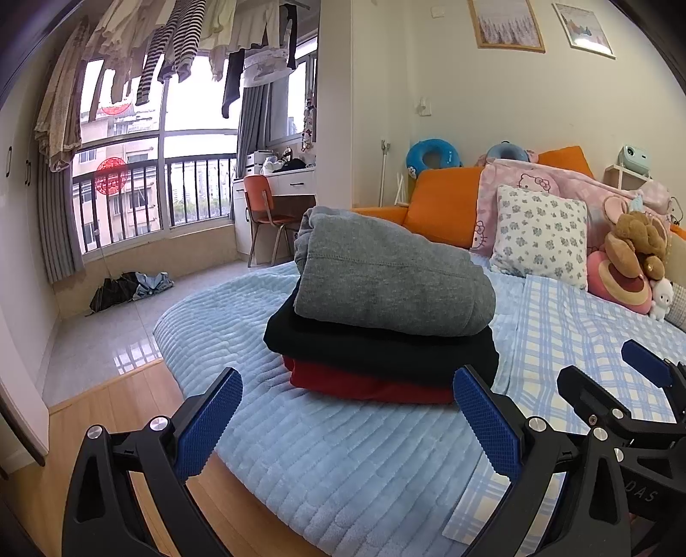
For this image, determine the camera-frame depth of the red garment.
Roughly 295 millimetres from the viewpoint.
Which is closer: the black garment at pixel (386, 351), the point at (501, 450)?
The point at (501, 450), it seems.
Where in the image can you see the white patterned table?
This photo doesn't show any white patterned table.
